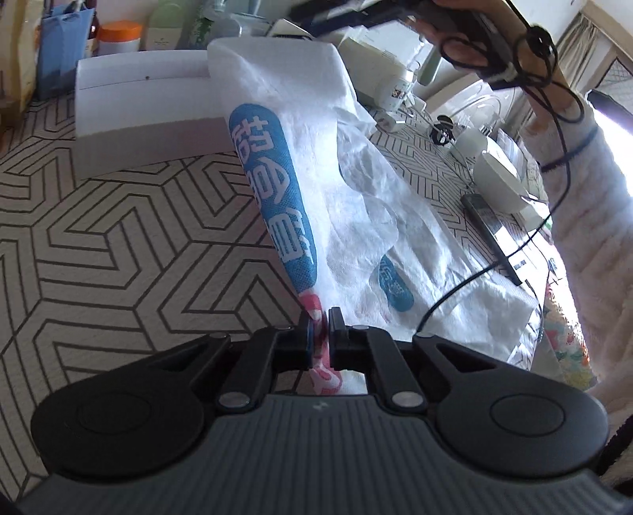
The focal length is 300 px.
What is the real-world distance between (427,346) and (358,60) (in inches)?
21.07

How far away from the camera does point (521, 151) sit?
1748 millimetres

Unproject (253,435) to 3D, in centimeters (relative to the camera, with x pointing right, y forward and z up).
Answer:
(-1.3, 4.9, -3.8)

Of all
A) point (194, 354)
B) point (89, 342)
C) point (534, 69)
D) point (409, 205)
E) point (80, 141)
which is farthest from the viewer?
point (409, 205)

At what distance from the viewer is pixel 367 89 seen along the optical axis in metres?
0.494

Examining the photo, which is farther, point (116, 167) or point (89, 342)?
point (116, 167)

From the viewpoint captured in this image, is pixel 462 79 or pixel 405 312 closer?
pixel 405 312

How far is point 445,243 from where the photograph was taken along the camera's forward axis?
318 millimetres

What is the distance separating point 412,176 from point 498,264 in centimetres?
18.2

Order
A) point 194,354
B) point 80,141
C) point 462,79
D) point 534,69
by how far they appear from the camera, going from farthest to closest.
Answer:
point 462,79 > point 534,69 > point 80,141 > point 194,354

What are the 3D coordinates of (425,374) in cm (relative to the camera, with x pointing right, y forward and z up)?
(3.2, 7.8, -3.8)

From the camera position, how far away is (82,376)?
0.346 ft

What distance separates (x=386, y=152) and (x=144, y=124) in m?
0.340

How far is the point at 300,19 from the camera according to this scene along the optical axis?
21.8cm

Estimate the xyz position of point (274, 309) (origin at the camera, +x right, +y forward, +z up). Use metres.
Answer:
(-0.029, 0.187, -0.041)

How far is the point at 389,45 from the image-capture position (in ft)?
1.510

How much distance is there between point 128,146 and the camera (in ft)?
0.605

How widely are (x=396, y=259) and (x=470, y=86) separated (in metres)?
1.169

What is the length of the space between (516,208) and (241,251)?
1.620 feet

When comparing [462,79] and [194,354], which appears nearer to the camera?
[194,354]

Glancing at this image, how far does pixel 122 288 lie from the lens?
14.7 cm

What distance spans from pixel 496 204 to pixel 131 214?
1.784ft

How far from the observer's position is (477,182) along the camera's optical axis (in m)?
0.490
